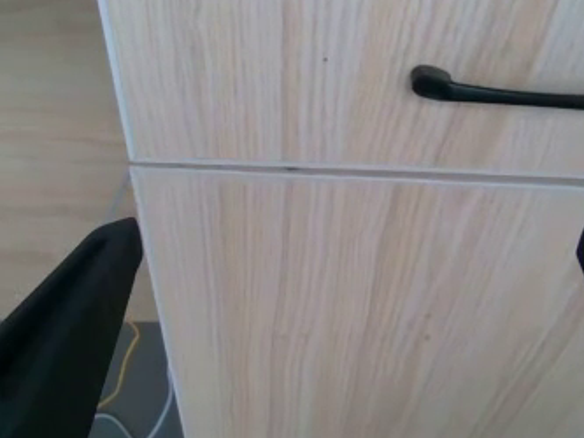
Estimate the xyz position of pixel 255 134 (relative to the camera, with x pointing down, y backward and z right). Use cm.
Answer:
(-4.6, -33.6, -1.9)

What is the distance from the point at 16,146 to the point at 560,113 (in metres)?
0.851

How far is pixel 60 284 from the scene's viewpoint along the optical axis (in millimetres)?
108

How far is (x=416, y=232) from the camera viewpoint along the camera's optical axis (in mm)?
381

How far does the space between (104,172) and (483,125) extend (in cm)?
76.2

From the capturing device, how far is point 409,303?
42.9 cm

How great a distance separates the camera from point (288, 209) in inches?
14.67

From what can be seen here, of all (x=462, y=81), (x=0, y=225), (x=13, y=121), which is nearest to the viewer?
(x=462, y=81)

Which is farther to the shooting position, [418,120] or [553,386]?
[553,386]

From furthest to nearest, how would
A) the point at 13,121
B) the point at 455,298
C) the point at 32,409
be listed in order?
the point at 13,121, the point at 455,298, the point at 32,409

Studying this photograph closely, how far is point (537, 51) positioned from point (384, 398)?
0.331 m

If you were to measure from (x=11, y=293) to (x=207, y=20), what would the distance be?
41.47 inches

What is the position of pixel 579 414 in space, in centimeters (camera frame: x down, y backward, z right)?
(18.2, -52.7, 26.8)

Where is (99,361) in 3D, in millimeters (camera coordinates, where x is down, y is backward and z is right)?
(26, -108, -34)

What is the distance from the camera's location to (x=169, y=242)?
396 mm

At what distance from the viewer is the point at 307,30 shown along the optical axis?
0.296 metres

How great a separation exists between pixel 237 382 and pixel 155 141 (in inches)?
9.98

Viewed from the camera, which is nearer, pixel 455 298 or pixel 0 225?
pixel 455 298

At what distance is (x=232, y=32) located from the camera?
0.978ft

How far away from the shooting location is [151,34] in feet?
0.984

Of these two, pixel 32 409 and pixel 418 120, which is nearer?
pixel 32 409

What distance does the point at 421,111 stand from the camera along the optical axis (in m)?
0.323

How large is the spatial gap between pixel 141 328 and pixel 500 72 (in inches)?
40.40
